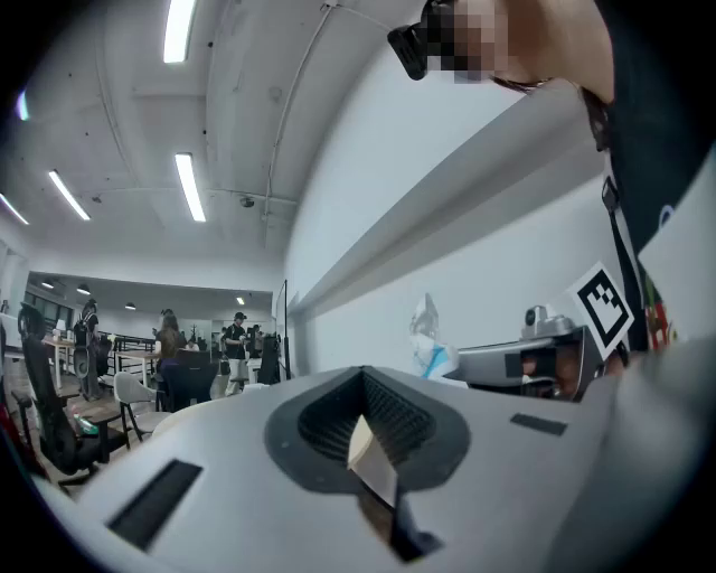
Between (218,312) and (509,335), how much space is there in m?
6.526

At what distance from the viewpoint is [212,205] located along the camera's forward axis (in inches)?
83.33

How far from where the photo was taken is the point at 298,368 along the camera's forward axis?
7.623 feet

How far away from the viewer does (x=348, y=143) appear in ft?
2.885

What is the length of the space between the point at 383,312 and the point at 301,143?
2044 mm

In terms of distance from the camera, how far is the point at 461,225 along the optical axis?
1.547 ft

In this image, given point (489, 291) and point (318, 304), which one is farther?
point (318, 304)

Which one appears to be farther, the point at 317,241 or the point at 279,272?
the point at 279,272

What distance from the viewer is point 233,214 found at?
242.4 centimetres

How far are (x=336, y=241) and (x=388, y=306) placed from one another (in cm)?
43.9

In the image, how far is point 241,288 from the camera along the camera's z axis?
119.21 inches

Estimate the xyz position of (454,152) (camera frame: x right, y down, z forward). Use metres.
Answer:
(0.228, -0.319, 0.310)

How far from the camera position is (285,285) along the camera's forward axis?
5.353ft

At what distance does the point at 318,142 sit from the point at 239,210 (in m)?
1.821

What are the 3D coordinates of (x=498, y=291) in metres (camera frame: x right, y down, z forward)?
(0.369, 0.015, 0.374)

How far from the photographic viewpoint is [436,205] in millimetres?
506

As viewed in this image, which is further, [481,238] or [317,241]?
[317,241]

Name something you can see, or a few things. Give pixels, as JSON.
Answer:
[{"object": "tissue", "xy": [426, 334]}]
